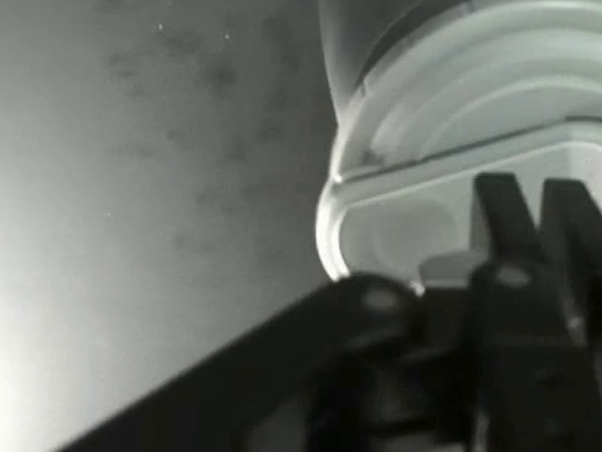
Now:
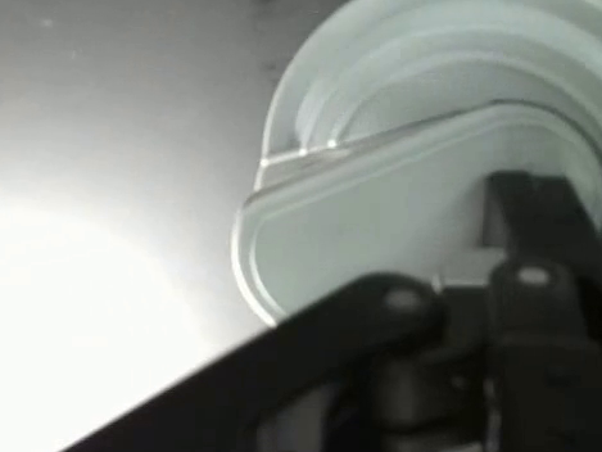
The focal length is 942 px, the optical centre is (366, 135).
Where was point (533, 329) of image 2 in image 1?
on the gripper
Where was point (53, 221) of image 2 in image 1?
out of view
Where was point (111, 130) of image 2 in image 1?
out of view
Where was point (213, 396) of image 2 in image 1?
on the gripper
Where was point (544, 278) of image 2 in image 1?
on the gripper
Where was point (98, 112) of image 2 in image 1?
out of view
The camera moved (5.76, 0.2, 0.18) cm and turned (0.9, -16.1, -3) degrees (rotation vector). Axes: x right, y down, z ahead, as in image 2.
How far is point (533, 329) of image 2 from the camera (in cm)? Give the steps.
Match in image 1: it moves with the camera, so can't triangulate
Depth by eye ≈ 11.4 cm
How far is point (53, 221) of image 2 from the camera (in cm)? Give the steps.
Match in image 1: out of view, so can't triangulate
Depth by eye ≈ 52.5 cm
